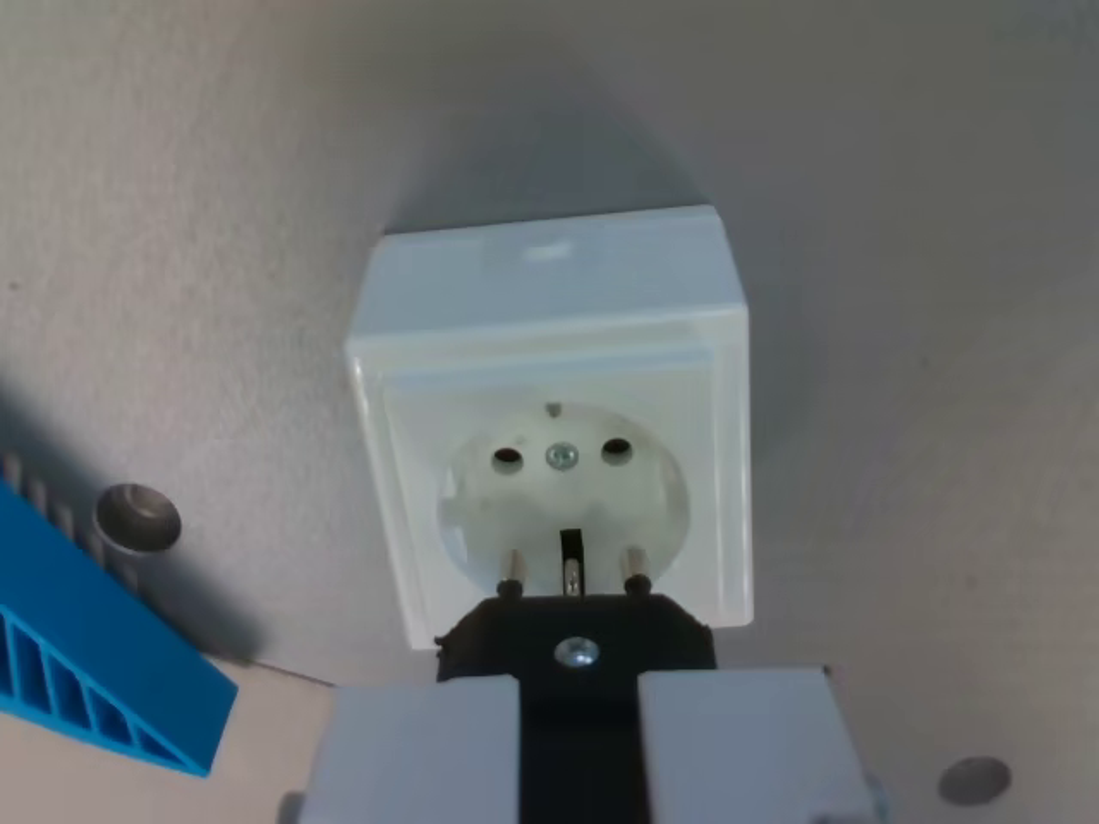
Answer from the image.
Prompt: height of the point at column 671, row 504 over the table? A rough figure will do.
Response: 4 centimetres

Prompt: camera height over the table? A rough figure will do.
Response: 19 centimetres

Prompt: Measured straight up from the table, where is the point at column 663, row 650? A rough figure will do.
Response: 10 centimetres

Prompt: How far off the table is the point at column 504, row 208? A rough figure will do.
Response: 0 centimetres

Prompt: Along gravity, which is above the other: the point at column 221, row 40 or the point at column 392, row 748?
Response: the point at column 392, row 748

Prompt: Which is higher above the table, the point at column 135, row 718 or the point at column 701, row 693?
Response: the point at column 701, row 693

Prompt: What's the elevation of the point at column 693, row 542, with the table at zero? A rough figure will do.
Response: 5 centimetres

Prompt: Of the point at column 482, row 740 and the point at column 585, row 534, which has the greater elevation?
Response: the point at column 482, row 740

